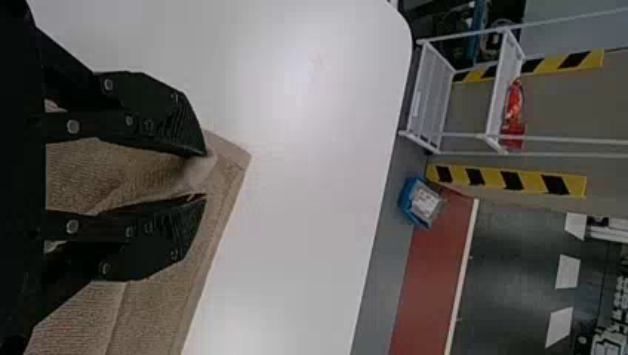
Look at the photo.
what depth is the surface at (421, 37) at Depth: 1.82 meters.
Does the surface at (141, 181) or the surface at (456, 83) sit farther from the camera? The surface at (456, 83) is further.
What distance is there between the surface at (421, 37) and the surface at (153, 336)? Roughly 1.97 meters in a straight line.
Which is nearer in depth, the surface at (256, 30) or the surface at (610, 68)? the surface at (256, 30)
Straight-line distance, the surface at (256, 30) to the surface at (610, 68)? I get 1.90 meters.
